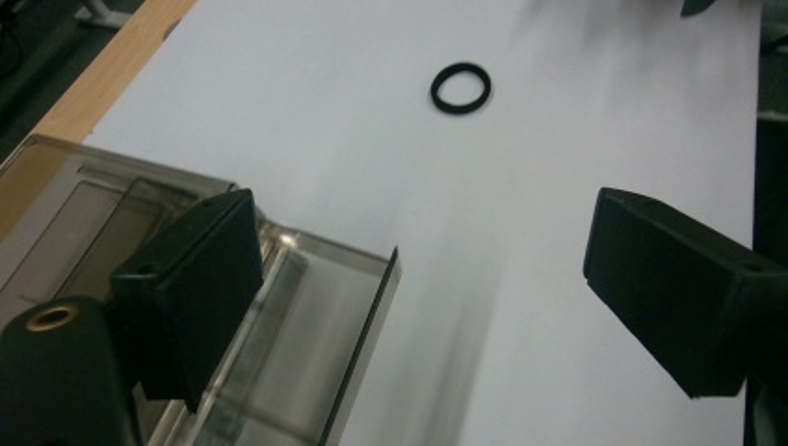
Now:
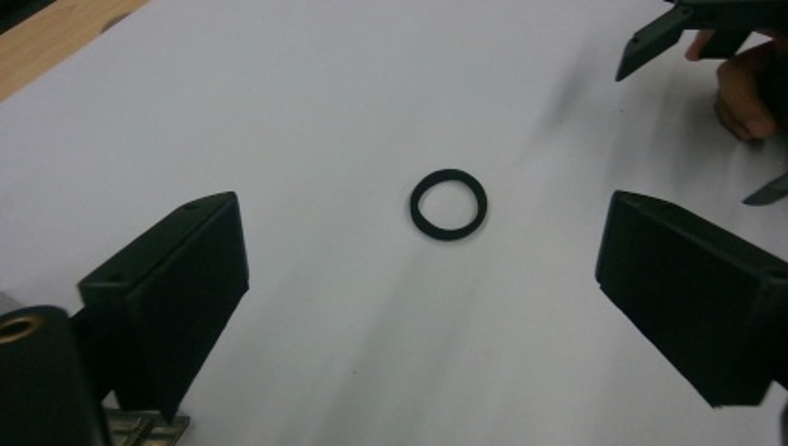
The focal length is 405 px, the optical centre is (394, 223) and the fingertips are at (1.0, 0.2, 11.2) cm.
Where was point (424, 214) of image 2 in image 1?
[443, 98]
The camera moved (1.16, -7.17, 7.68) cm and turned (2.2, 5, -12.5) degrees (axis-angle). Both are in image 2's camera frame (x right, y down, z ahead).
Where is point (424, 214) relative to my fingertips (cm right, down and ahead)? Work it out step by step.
Match in image 1: (443, 98)
Lens distortion: small
With the camera's turn undone = (443, 98) rotated by (-2.2, -5, 12.5) degrees = (431, 125)
Shift in y = 125 - 214 = -89 px
Pixels from centre = 125 - 223 = -98 px
Depth = (focal length * move down - pixels from centre * move ahead) / shift = (405 * (-7.17) - (-98) * 7.68) / (-89) = (-2903.85 - (-752.64)) / (-89) = -2151.21 / (-89) = 24.2 cm
Right of the camera = (x - centre x) * depth / focal length = (424 - 394) * 24.2 / 405 = 1.8 cm
Down from the camera = (y - centre y) * depth / focal length = (214 - 223) * 24.2 / 405 = -0.5 cm
From the fingertips = (right, down, depth) - fingertips = (1.8, -0.5, 24.2) - (1.0, 0.2, 11.2) = (0.8, -0.7, 13.0) cm
Would the fingertips close on that exact spot? no
